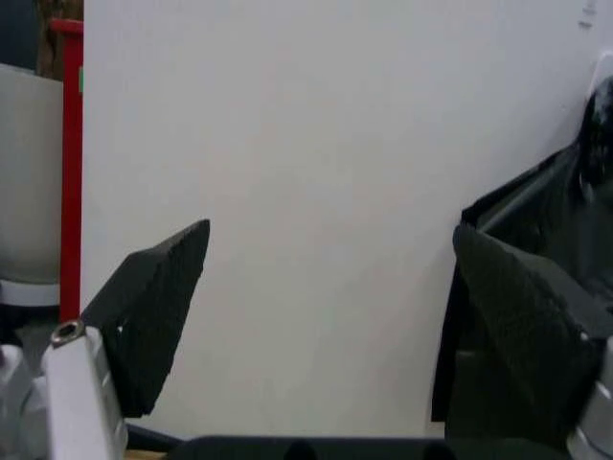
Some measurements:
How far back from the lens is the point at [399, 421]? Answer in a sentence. That's 20.6 inches.
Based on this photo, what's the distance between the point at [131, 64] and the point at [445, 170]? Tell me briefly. Roughly 19.2 inches in a straight line.
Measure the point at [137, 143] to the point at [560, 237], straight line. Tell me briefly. About 24.9 inches, straight-line.
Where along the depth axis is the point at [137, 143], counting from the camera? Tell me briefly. Close to 19.2 inches.
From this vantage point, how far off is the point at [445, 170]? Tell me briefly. 17.9 inches.
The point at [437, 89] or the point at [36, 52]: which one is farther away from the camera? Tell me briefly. The point at [36, 52], I'd say.
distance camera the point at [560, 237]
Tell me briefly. Maybe 16.9 inches.
